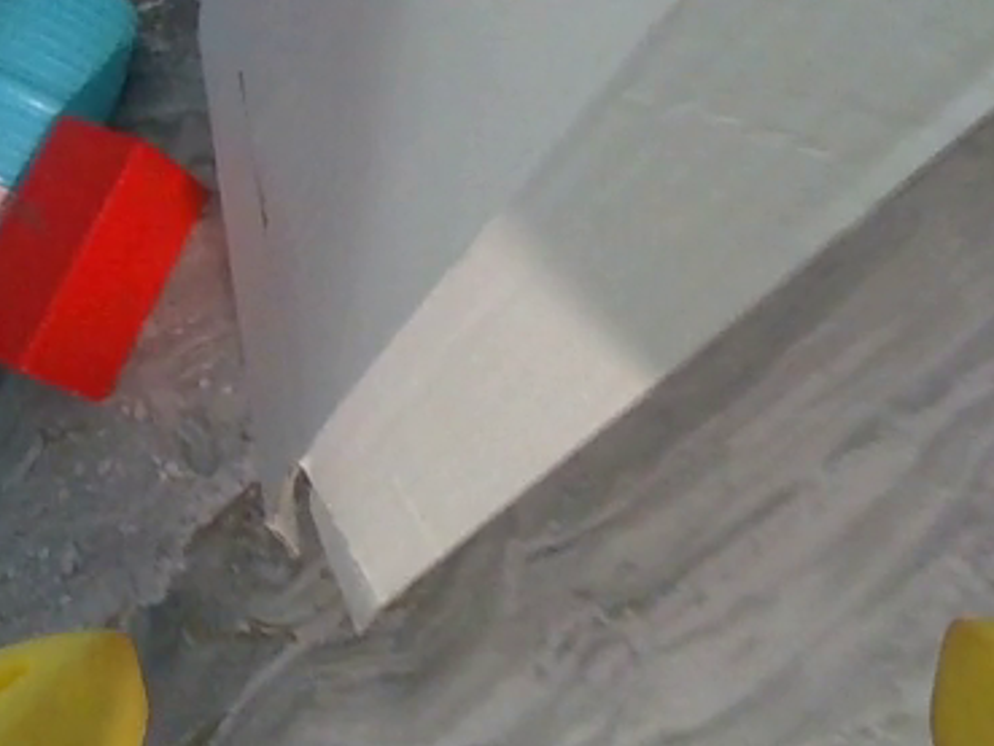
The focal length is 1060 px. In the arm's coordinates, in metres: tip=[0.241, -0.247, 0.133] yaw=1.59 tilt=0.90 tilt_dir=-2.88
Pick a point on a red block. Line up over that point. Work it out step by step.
Red block: pixel (68, 276)
Spot straight below the gripper: (720, 725)
Offset right in the picture ≈ -0.135 m
Offset up in the picture ≈ 0.095 m
Picture right, in the arm's axes = (cos(yaw), sin(yaw)) = (cos(1.59), sin(1.59)) = (-0.019, 1.000)
Picture up, in the arm's axes = (-sin(yaw), cos(yaw)) = (-1.000, -0.019)
Move = offset right × picture right + offset up × picture up = -0.135 × (-0.019, 1.000) + 0.095 × (-1.000, -0.019) = (-0.092, -0.137) m
Target = tip + move = (0.241, -0.247) + (-0.092, -0.137) = (0.149, -0.384) m
Length of the move = √((-0.092)² + (-0.137)²) = 0.165 m
Lined up before moving (within 0.02 m)? 0.165 ≥ 0.02, so no
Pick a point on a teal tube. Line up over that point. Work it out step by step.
Teal tube: pixel (33, 52)
Spot straight below the gripper: (720, 725)
Offset right in the picture ≈ -0.148 m
Offset up in the picture ≈ 0.152 m
Picture right, in the arm's axes = (cos(yaw), sin(yaw)) = (cos(1.59), sin(1.59)) = (-0.019, 1.000)
Picture up, in the arm's axes = (-sin(yaw), cos(yaw)) = (-1.000, -0.019)
Move = offset right × picture right + offset up × picture up = -0.148 × (-0.019, 1.000) + 0.152 × (-1.000, -0.019) = (-0.149, -0.151) m
Target = tip + move = (0.241, -0.247) + (-0.149, -0.151) = (0.092, -0.398) m
Length of the move = √((-0.149)² + (-0.151)²) = 0.212 m
Lined up before moving (within 0.02 m)? 0.212 ≥ 0.02, so no
